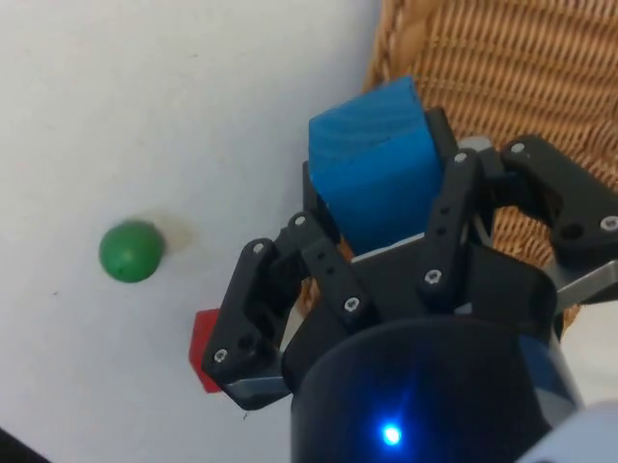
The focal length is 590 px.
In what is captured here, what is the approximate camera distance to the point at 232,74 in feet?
1.198

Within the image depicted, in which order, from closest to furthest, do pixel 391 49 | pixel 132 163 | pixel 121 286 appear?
1. pixel 391 49
2. pixel 132 163
3. pixel 121 286

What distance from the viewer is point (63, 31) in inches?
13.68

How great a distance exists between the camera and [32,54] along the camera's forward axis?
1.168 feet

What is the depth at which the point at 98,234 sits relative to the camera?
0.444 m

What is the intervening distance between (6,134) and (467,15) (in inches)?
11.79

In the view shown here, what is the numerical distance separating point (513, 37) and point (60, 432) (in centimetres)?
55.4

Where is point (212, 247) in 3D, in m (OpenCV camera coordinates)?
(-0.076, 0.004, 0.453)

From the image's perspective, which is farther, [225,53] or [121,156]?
[121,156]

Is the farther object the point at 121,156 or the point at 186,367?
the point at 186,367

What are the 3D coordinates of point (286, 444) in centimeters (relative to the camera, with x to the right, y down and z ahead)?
(-2.6, 21.4, 62.2)

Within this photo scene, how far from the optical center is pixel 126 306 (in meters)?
0.492

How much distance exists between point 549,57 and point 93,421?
0.522m

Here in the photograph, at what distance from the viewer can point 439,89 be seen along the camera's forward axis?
356 mm

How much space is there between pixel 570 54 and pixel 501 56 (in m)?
0.039

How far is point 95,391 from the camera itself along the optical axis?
1.849ft

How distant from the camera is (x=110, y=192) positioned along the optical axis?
1.377 ft
